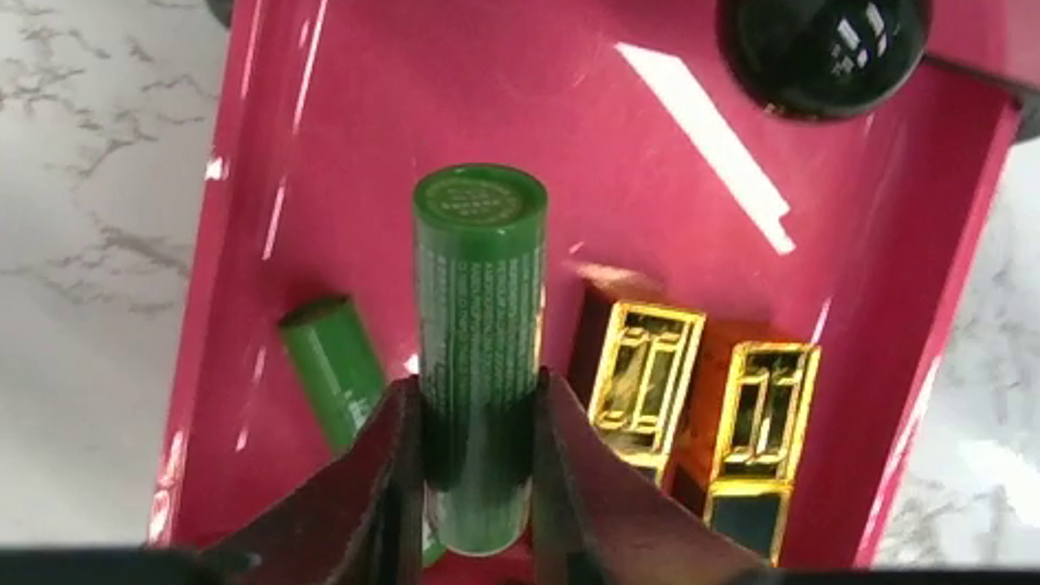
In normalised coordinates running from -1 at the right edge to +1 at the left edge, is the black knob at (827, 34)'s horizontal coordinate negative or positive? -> negative
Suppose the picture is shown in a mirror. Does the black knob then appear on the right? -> no
